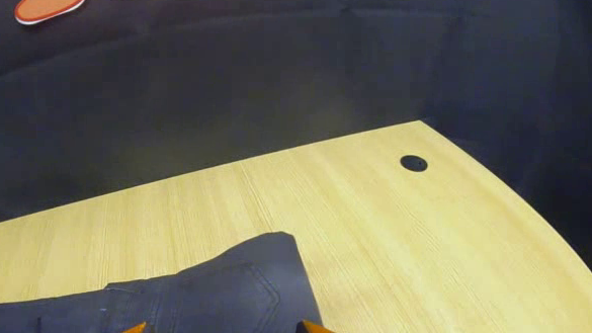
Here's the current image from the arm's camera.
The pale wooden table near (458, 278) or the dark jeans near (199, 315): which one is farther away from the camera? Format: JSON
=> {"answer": "pale wooden table"}
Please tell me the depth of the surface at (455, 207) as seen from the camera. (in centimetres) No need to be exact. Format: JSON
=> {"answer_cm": 51}
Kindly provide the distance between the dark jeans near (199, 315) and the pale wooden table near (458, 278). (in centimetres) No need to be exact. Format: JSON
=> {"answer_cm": 34}
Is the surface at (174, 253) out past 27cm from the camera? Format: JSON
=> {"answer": true}
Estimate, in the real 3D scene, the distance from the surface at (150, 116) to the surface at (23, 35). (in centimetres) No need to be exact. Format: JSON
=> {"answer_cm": 27}
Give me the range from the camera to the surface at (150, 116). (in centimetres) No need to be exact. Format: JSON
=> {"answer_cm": 51}
